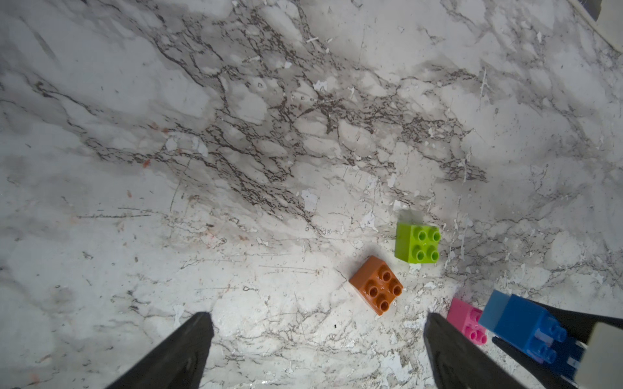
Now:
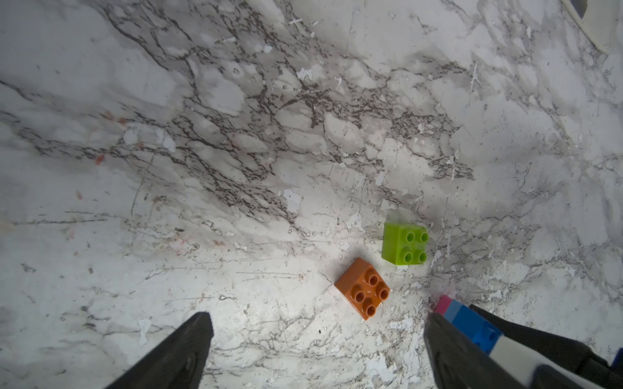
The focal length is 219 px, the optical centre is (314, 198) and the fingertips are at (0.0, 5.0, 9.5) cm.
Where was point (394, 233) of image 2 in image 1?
[407, 232]
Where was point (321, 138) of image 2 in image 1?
[335, 143]
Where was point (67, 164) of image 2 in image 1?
[121, 167]
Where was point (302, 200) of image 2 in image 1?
[318, 200]
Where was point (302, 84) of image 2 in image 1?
[318, 94]
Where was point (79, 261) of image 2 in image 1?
[127, 251]
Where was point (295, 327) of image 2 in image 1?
[311, 321]
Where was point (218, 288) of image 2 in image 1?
[242, 279]
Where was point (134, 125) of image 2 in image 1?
[174, 134]
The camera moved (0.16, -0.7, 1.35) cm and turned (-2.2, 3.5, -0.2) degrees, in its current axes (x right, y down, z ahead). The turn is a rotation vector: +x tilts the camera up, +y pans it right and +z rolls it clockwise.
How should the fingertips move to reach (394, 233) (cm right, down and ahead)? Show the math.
Same point in image 1: (407, 232)
Lens distortion: small
Without the rotation = (407, 232) rotated by (2.2, -3.5, 0.2) degrees = (391, 223)
Parallax in y = 223 - 233 = -10 px
Pixels from centre = 223 - 198 = 25 px
Depth = (focal length × move down - pixels from centre × move ahead) / parallax = (219 × (-0.7) - 25 × 1.35) / (-10) = (-153.3 - 33.75) / (-10) = -187.05 / (-10) = 18.7 cm
Right of the camera ≈ 6.9 cm
Down from the camera ≈ 2.8 cm
Offset = (right, down, depth) - fingertips = (6.9, 2.8, 18.7) - (0.0, 5.0, 9.5) = (6.9, -2.2, 9.2) cm
Would closing now pinch that exact spot? no
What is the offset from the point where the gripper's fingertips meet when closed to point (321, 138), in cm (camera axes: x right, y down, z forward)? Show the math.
Same point in image 1: (335, 143)
Lens distortion: small
Without the rotation = (335, 143) rotated by (2.2, -3.5, 0.2) degrees = (322, 134)
Parallax in y = 134 - 138 = -4 px, too small to triangulate
Depth by eye ≈ 17.4 cm
Right of the camera ≈ 0.5 cm
Down from the camera ≈ -4.4 cm
Offset = (right, down, depth) - fingertips = (0.5, -4.4, 17.4) - (0.0, 5.0, 9.5) = (0.5, -9.4, 7.9) cm
Would closing now pinch that exact spot? no
